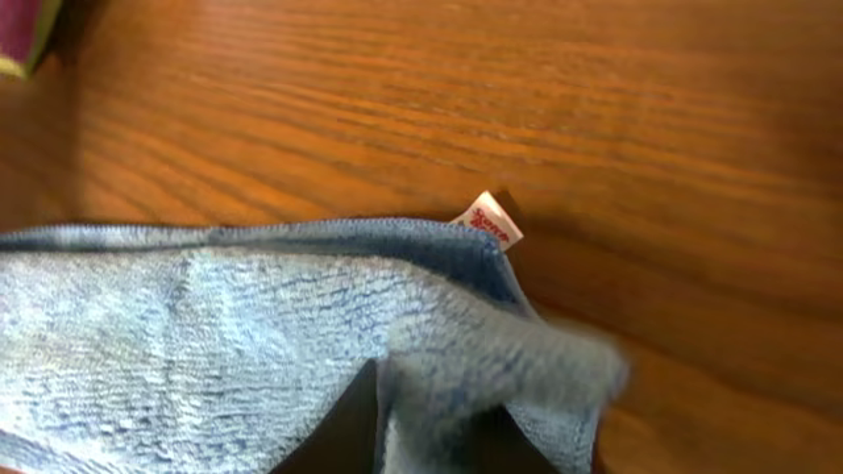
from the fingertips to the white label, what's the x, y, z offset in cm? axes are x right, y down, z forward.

(2.6, -4.1, 6.1)

